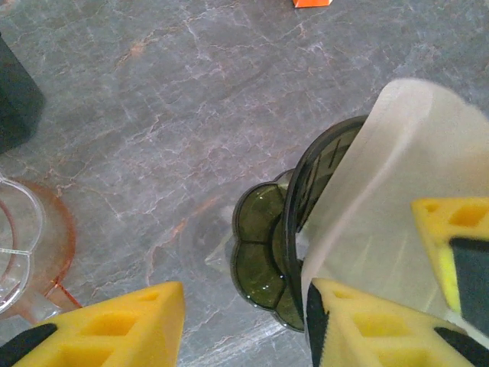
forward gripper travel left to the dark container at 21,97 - 17.1 centimeters
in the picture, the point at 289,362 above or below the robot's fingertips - below
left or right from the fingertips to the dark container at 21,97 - left
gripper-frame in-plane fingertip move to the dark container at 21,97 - left: 17.9 centimeters / up: 3.1 centimeters
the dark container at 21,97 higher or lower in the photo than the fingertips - higher
